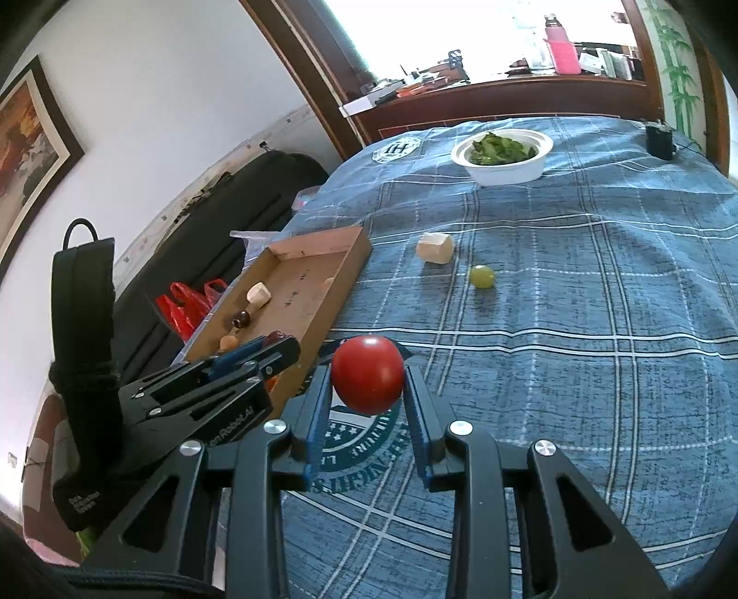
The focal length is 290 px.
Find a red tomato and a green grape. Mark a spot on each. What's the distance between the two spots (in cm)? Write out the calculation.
Red tomato: pixel (367, 373), depth ≈ 10.7 cm
Green grape: pixel (483, 275), depth ≈ 23.6 cm
Difference across the image ≈ 11.5 cm
Depth difference = 23.6 − 10.7 = 12.9 cm
Distance = √(difference across the image² + depth difference²) = √(11.5² + 12.9²) = 17.3 cm
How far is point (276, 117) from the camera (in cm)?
129.1
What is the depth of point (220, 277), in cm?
109.6
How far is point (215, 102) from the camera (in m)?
1.062
